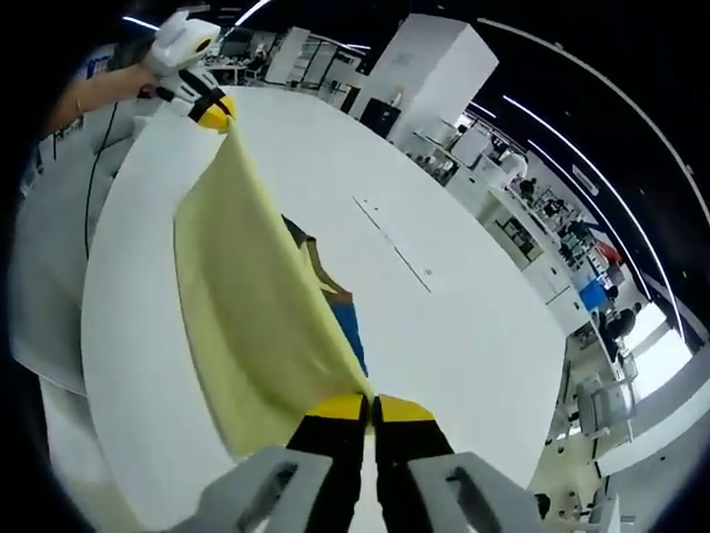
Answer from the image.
Work out how far point x=442, y=137 is from the camera's viewpoint.
Answer: 2.10 m.
Relative to the camera, is point x=418, y=113 nearer than point x=198, y=368? (yes/no)
Answer: no
What is the depth separation between point x=429, y=299 and point x=467, y=153, the farther of the two?
Answer: 1.51 m farther.
How far from the camera would you say point x=363, y=121 is?
Answer: Close to 2.30 m.
please estimate depth for point x=412, y=96
Answer: Close to 1.97 m.
Any idea how far point x=418, y=113 is from point x=442, y=137?
Answer: It's about 0.46 m.
